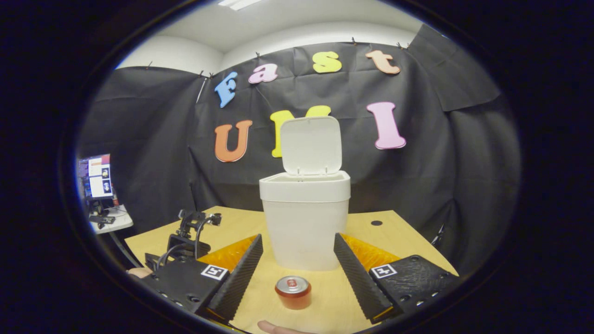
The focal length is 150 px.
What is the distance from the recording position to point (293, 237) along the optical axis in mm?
313

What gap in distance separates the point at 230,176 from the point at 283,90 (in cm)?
71.4

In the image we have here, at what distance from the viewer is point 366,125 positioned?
0.671 metres

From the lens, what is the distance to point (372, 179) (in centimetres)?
68.2

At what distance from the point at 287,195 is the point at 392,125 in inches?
26.37

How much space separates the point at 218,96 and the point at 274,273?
131.1 cm

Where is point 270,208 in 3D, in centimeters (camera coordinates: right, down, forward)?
(-6.2, 9.3, 31.6)

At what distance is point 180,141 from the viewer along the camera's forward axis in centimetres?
82.5

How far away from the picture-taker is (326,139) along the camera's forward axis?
0.443m

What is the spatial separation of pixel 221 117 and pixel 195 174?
0.532 metres

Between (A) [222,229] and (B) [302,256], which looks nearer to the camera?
(B) [302,256]

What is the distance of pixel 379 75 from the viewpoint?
599 mm

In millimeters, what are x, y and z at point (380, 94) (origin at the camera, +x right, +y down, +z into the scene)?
(455, -483, 619)

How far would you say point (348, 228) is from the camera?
1.888 ft

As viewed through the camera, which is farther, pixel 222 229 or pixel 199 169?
pixel 199 169

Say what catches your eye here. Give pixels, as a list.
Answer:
- pop can (293,292)

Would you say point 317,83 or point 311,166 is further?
point 317,83

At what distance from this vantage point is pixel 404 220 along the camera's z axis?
2.071 feet
